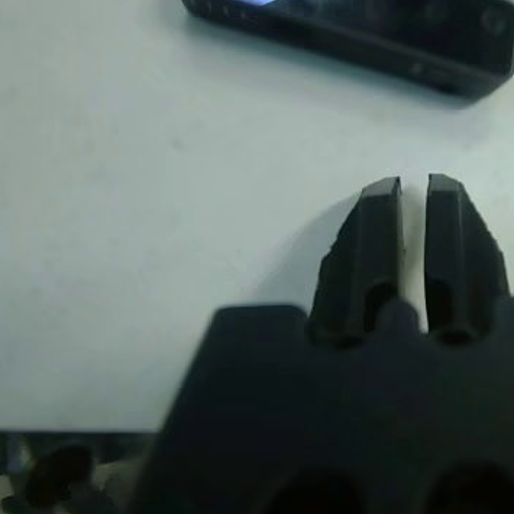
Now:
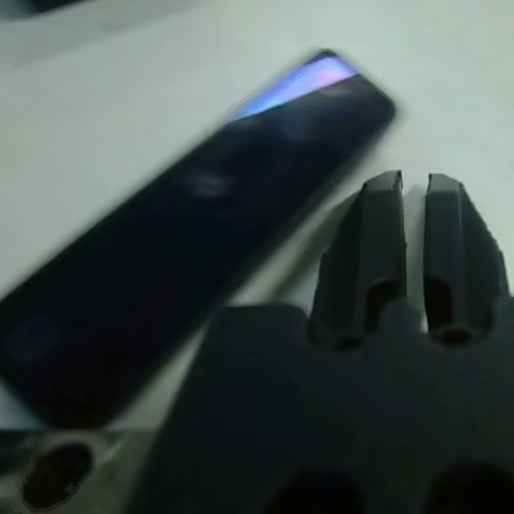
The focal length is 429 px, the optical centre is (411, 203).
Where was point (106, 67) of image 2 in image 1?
out of view
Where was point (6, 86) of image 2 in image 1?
out of view
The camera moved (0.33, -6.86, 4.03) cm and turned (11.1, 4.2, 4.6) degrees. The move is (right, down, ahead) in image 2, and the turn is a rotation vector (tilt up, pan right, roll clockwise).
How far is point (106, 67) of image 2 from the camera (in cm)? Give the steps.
Match in image 1: out of view, so can't triangulate
Estimated depth ≈ 10.2 cm
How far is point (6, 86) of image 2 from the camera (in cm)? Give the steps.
Match in image 1: out of view, so can't triangulate
Estimated depth ≈ 9.3 cm
